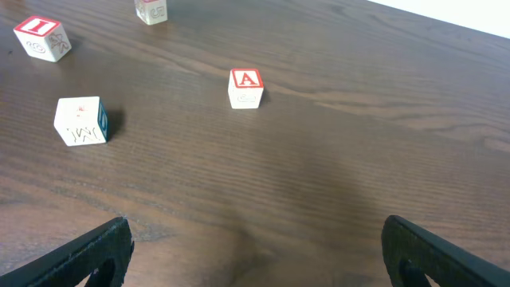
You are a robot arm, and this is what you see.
<question>In the camera image, which one lacks the other on its left side: the drawing at pixel x=56, y=37 or the cube at pixel x=245, y=82?</question>
<answer>The drawing.</answer>
<question>If the arm carries something sideways from the drawing at pixel x=56, y=37 to the cube at pixel x=245, y=82, which direction does it move across the picture, left or right?</question>
<answer>Right.</answer>
